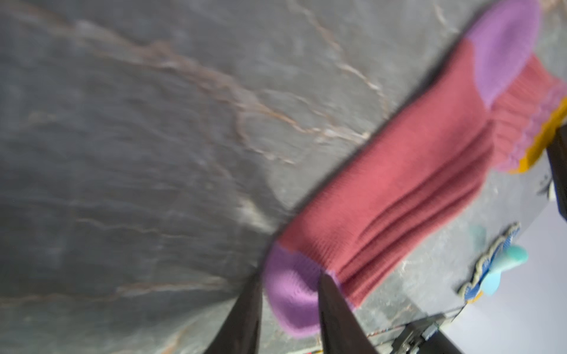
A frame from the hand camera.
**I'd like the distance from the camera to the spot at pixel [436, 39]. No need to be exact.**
8 centimetres

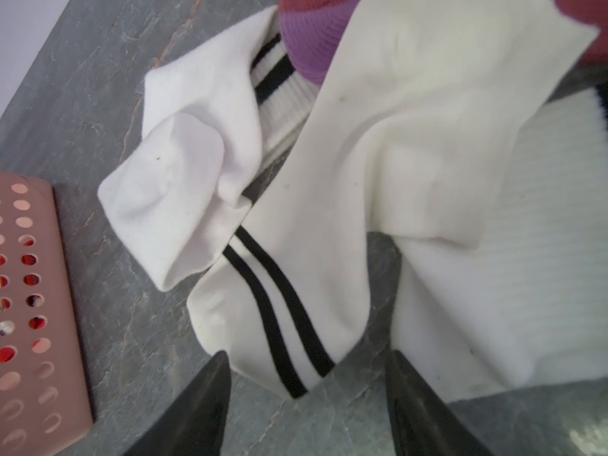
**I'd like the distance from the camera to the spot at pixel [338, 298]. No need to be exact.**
9 centimetres

